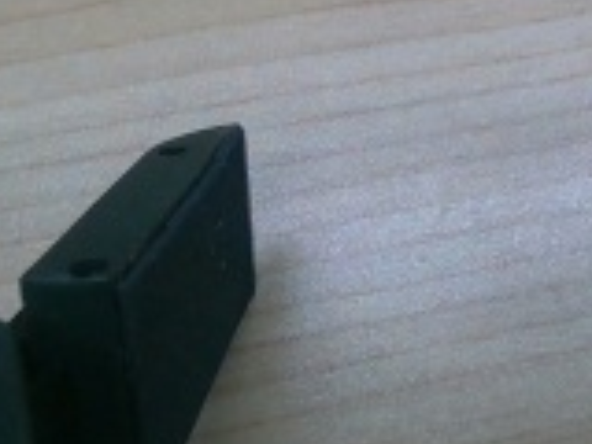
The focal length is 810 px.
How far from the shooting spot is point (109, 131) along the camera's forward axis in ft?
0.416

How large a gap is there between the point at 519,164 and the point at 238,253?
1.82 inches

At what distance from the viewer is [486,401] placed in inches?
4.08

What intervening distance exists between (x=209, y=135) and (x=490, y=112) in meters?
0.048

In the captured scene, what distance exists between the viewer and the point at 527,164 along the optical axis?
115 millimetres

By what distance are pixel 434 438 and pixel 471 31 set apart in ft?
0.205

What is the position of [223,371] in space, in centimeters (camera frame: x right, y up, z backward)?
(-0.9, -1.9, -11.1)

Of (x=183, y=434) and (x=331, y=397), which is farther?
(x=331, y=397)

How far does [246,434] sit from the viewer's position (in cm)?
10.7

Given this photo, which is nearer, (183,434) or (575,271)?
(183,434)

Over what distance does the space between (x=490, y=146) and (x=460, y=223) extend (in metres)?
0.013

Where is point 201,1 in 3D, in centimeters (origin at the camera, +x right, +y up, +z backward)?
(-1.5, 3.6, -13.4)

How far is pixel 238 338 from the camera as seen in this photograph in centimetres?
11.2

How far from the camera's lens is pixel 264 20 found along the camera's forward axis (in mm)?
131

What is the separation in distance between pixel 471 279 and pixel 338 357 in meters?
0.021

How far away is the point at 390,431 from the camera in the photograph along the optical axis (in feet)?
0.342

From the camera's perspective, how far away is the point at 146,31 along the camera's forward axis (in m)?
0.133

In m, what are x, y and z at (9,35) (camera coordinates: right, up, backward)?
(-0.045, 0.030, -0.136)

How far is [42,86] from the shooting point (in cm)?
13.2

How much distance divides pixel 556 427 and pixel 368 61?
6.1 centimetres
